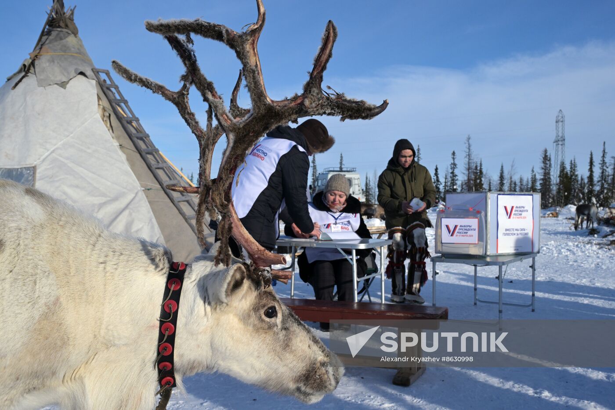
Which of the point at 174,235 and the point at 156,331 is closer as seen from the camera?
the point at 156,331

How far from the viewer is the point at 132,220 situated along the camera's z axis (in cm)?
725

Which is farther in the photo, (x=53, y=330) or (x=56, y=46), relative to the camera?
(x=56, y=46)

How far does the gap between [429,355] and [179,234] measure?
486cm

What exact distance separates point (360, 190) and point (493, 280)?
19790 mm

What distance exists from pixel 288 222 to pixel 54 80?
5.18 meters

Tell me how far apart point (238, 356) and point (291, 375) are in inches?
11.2

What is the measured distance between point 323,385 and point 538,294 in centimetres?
641

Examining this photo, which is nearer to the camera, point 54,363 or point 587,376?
point 54,363

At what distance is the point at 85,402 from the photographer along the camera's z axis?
1.93 m

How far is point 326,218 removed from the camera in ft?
18.7

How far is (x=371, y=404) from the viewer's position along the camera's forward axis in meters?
3.47

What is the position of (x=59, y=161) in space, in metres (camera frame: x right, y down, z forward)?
(-3.91, -0.68, 7.23)

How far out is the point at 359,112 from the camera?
6.65ft

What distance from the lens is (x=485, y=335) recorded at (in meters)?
5.03

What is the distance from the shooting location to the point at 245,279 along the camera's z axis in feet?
6.58

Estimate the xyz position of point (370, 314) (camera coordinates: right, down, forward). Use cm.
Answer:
(53, 92, 386)

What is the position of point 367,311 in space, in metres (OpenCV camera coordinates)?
(0.51, 0.90, 3.87)

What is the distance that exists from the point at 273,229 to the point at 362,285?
174 inches

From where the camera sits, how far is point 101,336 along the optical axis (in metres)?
1.91

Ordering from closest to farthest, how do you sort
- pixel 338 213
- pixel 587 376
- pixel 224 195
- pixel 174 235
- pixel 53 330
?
pixel 53 330 < pixel 224 195 < pixel 587 376 < pixel 338 213 < pixel 174 235

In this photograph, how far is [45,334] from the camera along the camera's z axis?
1.80 m

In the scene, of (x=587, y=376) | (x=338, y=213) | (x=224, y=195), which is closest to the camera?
(x=224, y=195)
